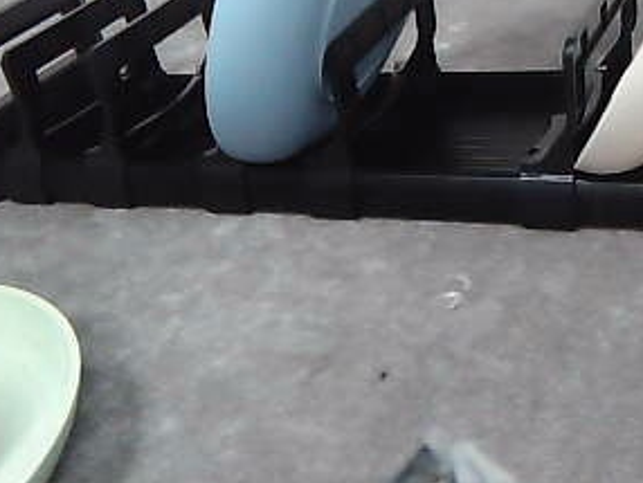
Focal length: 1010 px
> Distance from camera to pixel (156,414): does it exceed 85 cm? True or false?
False.
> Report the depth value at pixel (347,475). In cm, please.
31.2 cm.
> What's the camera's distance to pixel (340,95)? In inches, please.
16.9 in.
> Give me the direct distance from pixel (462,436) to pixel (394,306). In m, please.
0.080 m.
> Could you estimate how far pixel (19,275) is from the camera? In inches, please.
18.6 in.
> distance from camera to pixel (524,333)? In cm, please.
34.9 cm.
